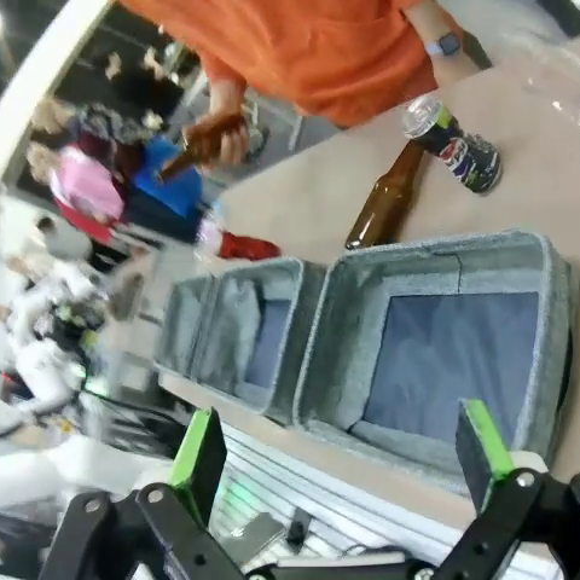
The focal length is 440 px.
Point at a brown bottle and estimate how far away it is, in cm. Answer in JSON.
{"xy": [382, 216], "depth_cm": 58.5}
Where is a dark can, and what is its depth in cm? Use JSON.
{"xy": [474, 160], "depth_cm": 47.6}
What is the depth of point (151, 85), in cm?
402.3
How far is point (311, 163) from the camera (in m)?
0.881
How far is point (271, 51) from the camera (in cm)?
66.3
